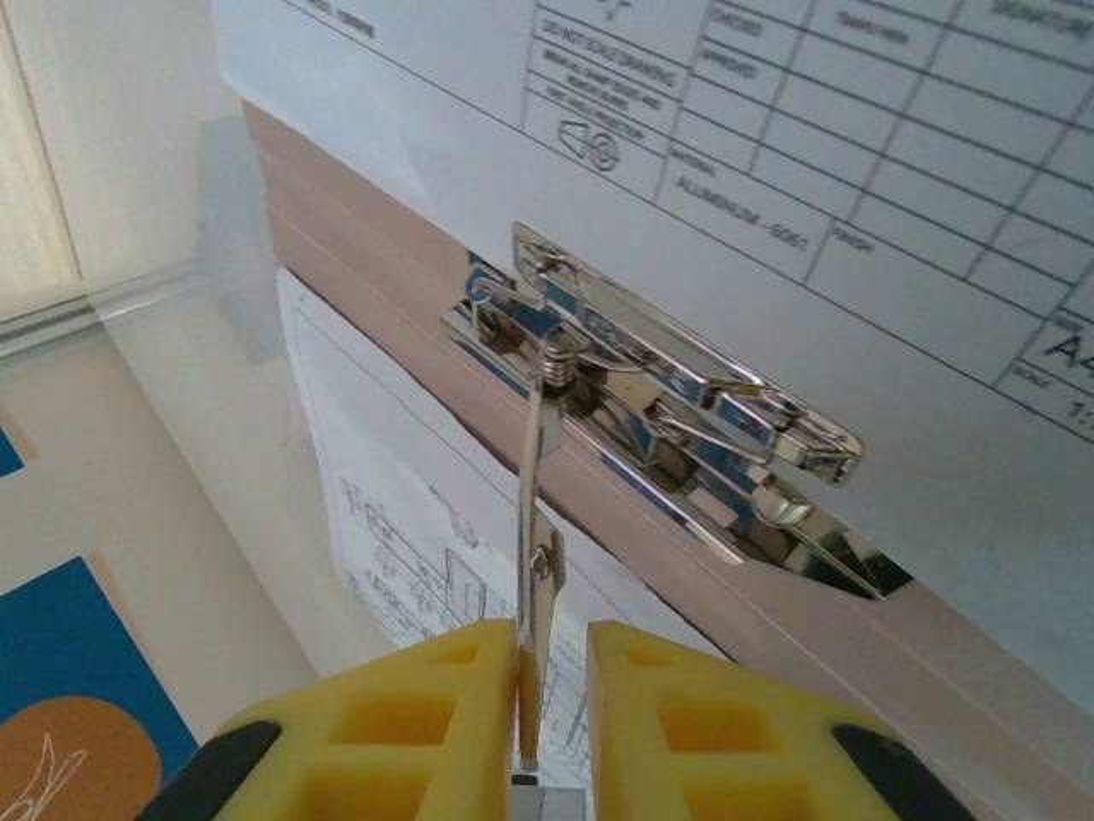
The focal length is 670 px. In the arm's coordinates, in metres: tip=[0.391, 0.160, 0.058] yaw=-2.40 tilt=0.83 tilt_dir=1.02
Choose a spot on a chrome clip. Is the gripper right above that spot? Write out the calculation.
Chrome clip: at (684, 413)
Where the gripper would land: (725, 504)
Offset right in the image ≈ -0.011 m
Offset up in the image ≈ 0.015 m
Image right, in the arm's axes = (cos(yaw), sin(yaw)) = (cos(-2.40), sin(-2.40)) = (-0.737, -0.675)
Image up, in the arm's axes = (-sin(yaw), cos(yaw)) = (0.675, -0.737)
Move = offset right × image right + offset up × image up = -0.011 × (-0.737, -0.675) + 0.015 × (0.675, -0.737) = (0.018, -0.004) m
Goal = tip + move = (0.391, 0.160) + (0.018, -0.004) = (0.409, 0.156) m
Distance to move = √(0.018² + (-0.004)²) = 0.018 m
Lined up (within 0.02 m)? 0.018 < 0.02, so yes
